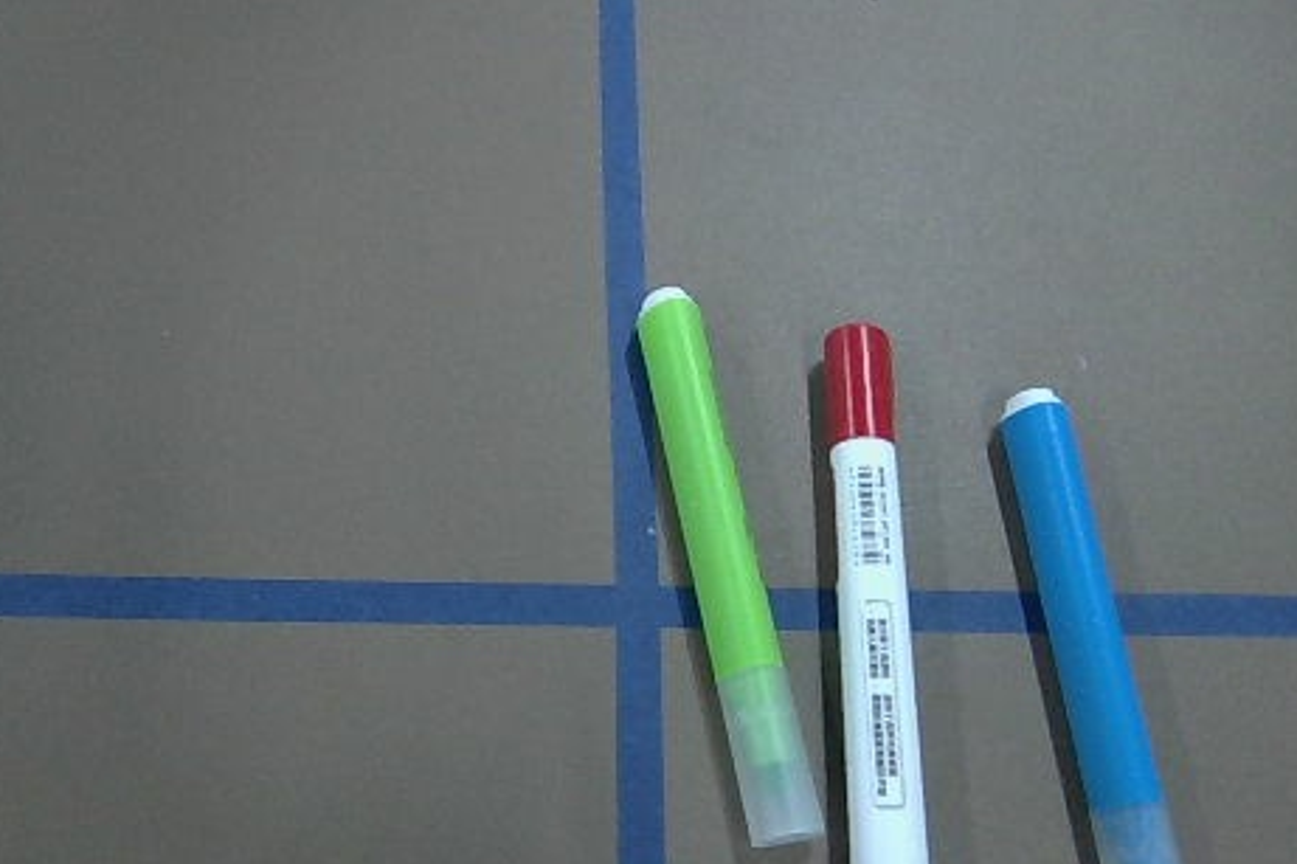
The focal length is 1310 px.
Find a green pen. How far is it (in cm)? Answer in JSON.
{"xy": [780, 809], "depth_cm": 26.5}
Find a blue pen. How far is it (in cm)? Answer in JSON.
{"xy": [1138, 854], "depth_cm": 26.2}
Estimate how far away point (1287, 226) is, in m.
0.341
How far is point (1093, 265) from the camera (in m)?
0.335
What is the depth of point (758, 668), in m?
0.277
